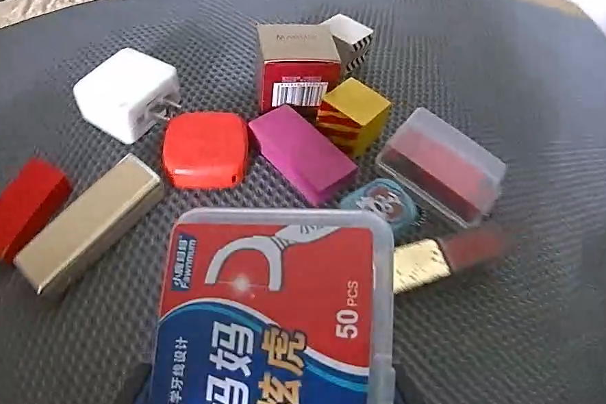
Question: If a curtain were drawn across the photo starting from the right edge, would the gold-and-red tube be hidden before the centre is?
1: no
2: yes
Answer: 2

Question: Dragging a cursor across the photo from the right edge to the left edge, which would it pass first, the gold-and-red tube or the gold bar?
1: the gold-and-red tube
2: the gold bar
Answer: 1

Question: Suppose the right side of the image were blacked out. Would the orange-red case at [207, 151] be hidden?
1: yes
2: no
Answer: 2

